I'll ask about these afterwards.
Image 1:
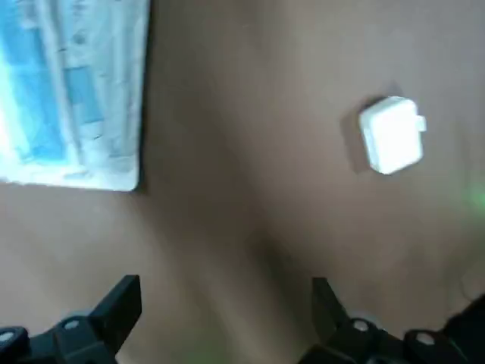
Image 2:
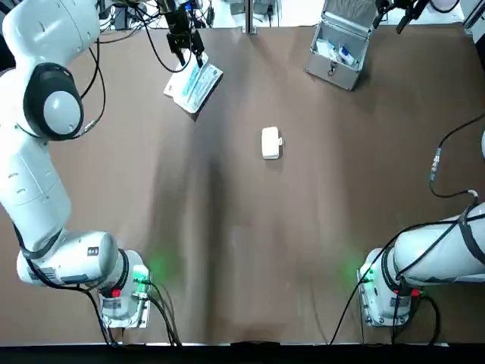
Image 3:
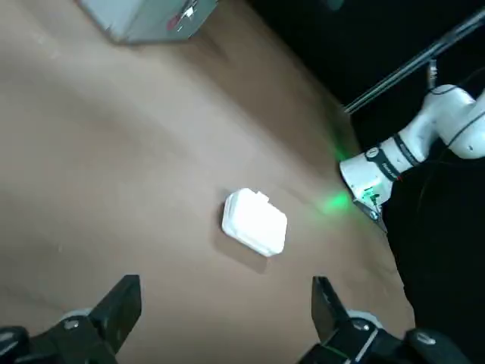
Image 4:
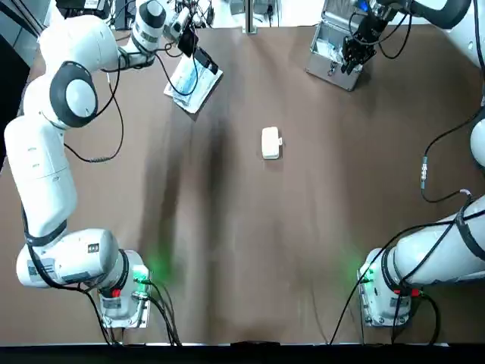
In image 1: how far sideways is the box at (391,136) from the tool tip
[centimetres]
right by 22.6
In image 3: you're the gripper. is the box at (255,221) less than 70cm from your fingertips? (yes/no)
yes
